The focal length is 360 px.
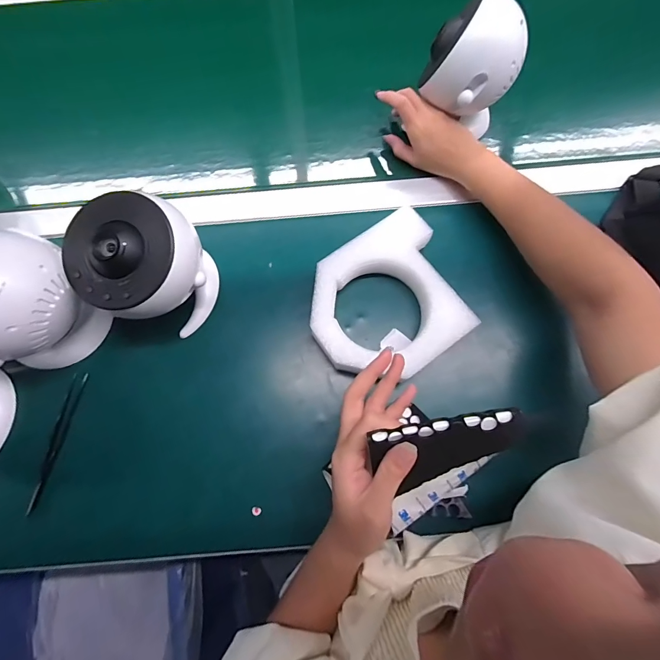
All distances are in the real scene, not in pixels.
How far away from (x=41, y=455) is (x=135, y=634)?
57.0 centimetres

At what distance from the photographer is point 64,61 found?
42.37 inches

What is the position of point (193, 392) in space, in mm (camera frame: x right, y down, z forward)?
(-147, 64, 383)

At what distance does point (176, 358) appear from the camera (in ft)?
1.281

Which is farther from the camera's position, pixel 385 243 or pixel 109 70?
pixel 109 70

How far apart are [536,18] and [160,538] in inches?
83.14

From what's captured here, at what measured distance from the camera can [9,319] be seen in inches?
11.39

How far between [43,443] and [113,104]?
1.311 m

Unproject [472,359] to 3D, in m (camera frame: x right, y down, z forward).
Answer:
(0.151, 0.028, 0.387)

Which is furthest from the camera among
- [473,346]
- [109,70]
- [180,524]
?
[109,70]

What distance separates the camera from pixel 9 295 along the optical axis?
0.930 feet

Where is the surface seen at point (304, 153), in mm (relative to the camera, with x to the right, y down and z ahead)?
(-75, -498, 961)

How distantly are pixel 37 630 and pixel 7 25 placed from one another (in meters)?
1.534

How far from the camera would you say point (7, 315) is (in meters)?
0.288

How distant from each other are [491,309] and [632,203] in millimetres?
206

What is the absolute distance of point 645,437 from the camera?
0.228 m

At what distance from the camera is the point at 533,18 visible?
1.432 meters

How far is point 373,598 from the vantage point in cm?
29.3

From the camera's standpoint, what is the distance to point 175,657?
469 mm

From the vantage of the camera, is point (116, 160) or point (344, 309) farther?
point (116, 160)

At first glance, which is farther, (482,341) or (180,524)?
(482,341)

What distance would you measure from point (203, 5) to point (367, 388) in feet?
4.118

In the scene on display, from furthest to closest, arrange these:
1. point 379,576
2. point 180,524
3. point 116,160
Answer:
point 116,160
point 180,524
point 379,576
